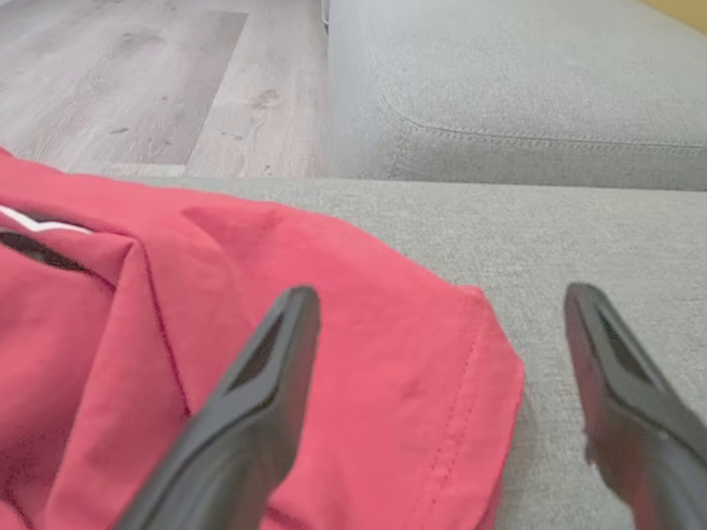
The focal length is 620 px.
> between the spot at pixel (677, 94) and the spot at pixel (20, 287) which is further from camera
The spot at pixel (677, 94)
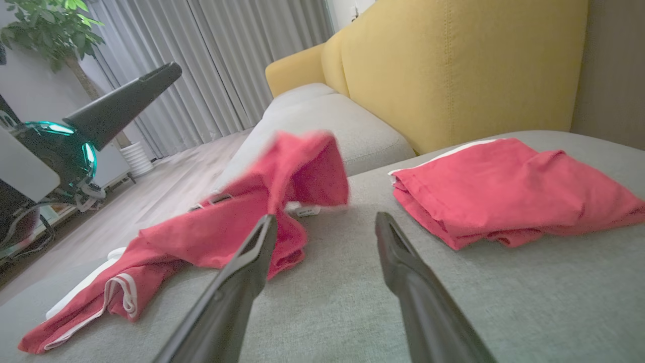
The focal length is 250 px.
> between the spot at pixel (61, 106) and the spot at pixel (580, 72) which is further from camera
The spot at pixel (61, 106)
